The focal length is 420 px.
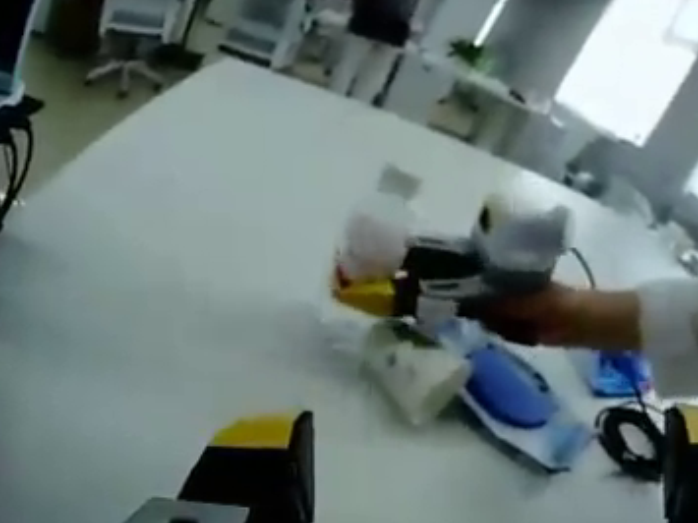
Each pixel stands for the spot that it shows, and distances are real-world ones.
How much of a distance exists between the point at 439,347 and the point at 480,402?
0.088 metres

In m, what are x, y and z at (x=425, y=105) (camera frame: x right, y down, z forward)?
(0.566, -1.238, 3.107)

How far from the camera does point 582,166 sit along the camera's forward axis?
2.475 m

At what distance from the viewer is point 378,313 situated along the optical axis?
334 mm

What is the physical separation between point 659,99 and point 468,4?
316.1cm

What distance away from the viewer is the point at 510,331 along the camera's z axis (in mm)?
364

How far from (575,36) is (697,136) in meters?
2.376

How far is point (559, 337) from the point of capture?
13.42 inches

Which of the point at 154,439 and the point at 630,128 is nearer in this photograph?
the point at 154,439

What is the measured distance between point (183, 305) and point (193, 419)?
0.373ft

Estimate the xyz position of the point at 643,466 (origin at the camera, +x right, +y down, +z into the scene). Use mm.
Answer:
(292, 231, 322)

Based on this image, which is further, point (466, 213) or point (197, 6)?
point (197, 6)

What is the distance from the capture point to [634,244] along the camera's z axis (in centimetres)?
103.2

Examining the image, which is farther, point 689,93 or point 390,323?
point 689,93

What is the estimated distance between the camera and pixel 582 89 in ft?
11.410

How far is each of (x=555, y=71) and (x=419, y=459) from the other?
488.8 cm

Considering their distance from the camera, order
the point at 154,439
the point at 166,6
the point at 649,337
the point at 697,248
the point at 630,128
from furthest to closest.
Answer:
the point at 630,128
the point at 166,6
the point at 697,248
the point at 649,337
the point at 154,439

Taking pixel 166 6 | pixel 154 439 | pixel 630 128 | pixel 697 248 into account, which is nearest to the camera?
pixel 154 439

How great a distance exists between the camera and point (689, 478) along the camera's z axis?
0.057m

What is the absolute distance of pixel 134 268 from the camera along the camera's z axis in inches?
14.52

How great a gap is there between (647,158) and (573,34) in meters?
2.351

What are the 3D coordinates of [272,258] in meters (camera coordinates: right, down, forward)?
(-0.086, -0.003, 0.457)

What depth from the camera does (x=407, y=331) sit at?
1.147ft
